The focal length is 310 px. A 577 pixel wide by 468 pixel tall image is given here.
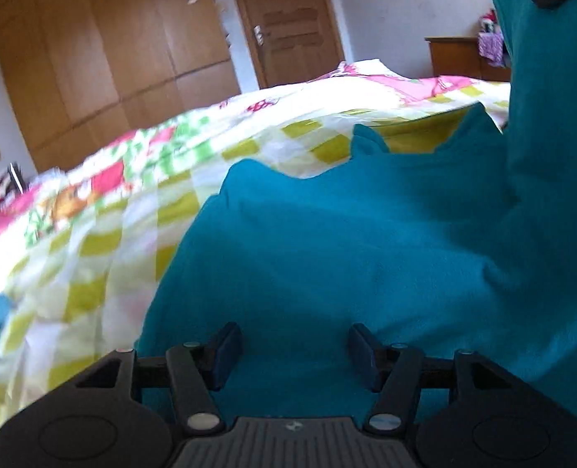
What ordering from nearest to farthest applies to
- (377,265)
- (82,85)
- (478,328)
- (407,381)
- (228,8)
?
(407,381) < (478,328) < (377,265) < (82,85) < (228,8)

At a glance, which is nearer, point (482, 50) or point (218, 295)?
point (218, 295)

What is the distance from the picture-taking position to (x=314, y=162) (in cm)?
38.9

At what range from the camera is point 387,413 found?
5.9cm

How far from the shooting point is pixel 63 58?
4.766 feet

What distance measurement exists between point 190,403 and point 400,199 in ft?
0.572

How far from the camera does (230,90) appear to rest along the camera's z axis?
6.653 feet

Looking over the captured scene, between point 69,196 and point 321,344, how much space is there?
1.959ft

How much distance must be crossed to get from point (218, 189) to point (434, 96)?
20.63 inches

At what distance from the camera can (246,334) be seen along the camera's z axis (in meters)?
0.141

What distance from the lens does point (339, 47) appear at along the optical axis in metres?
2.604

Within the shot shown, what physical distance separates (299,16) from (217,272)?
9.777 feet

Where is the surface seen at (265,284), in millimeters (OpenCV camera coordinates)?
(-12, 26, 158)

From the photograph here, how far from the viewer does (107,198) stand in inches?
18.17

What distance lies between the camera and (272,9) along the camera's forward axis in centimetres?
223.7

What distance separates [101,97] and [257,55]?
137.4 cm

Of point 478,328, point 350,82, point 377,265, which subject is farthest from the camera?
point 350,82

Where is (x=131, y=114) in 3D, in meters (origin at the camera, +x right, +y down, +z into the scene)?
(-1.077, -0.846, 1.840)

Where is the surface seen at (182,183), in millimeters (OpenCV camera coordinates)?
(-150, -74, 422)

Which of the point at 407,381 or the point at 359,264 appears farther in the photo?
the point at 359,264

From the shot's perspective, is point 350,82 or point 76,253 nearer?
point 76,253

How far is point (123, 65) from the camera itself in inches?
65.40

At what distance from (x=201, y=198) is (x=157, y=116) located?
190.9 centimetres
